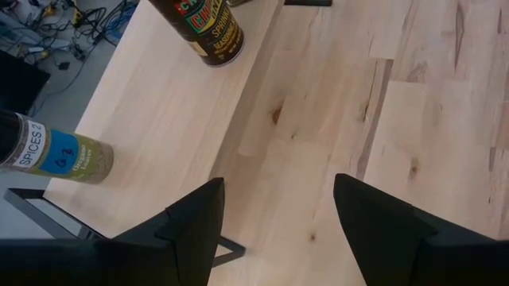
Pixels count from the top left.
Find the left/right offset of the black lid @ (9, 120) relative to the tips of the gripper. Answer: left 19.3 cm
How far does the TCP still need to travel forward to reach the level of the black lid @ (9, 120)? Answer: 8.7 cm
how far is the black lid @ (9, 120) off the gripper line vertically in the hand cam Answer: up 0.8 cm
